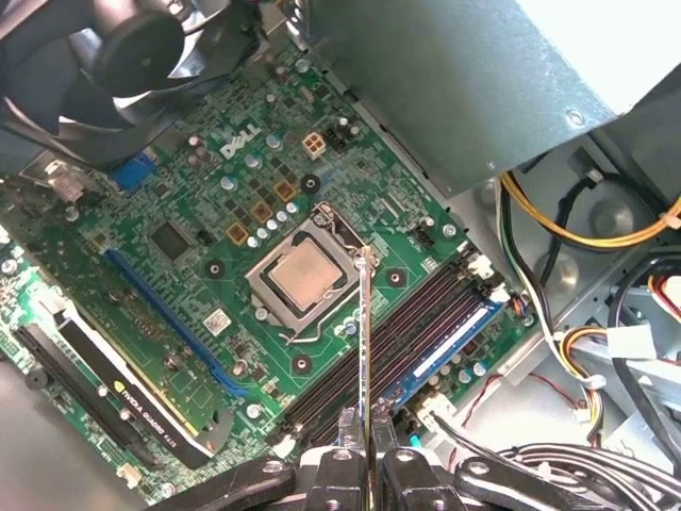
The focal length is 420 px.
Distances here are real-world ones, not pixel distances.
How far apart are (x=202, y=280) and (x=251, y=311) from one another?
34 millimetres

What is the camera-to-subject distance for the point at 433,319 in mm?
249

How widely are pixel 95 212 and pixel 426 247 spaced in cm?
19.5

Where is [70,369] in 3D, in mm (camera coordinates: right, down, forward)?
(-149, 60, 232)

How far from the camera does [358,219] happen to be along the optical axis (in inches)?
9.97

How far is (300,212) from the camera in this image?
0.25 metres

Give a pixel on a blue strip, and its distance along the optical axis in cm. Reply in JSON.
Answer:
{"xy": [453, 341], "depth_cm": 23.4}

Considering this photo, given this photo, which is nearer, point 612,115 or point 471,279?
point 612,115

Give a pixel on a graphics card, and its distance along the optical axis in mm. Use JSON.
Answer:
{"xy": [118, 372], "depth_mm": 174}

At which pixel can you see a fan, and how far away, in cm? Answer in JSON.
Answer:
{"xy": [118, 54], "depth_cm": 13.8}

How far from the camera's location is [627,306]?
0.26 meters

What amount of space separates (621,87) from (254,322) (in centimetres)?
20.3

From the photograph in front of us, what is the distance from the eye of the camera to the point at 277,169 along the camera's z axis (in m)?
0.25

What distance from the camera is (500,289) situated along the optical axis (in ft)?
0.79

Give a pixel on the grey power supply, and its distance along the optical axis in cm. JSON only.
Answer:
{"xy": [458, 73], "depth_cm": 16.1}

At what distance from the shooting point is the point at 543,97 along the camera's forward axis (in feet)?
0.44

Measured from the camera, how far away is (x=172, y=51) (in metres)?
0.16

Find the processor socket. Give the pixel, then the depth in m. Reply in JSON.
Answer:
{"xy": [302, 276], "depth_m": 0.245}

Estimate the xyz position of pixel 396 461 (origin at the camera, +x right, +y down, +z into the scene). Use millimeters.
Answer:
(14, 48, 100)

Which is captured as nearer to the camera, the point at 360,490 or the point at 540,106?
the point at 360,490

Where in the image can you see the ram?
(367,329)

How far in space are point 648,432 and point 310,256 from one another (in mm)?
199

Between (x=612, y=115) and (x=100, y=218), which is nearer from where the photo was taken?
(x=612, y=115)
